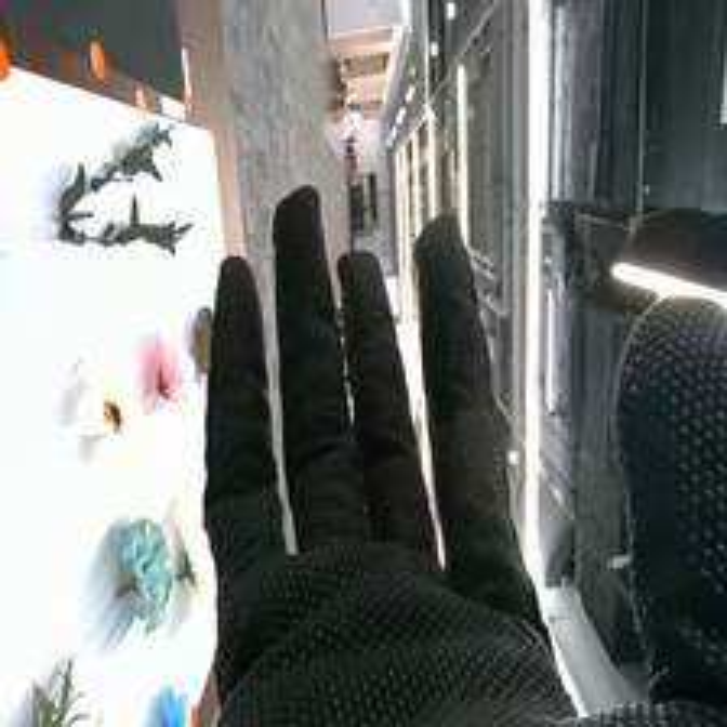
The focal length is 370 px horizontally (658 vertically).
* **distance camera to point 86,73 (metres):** 0.25
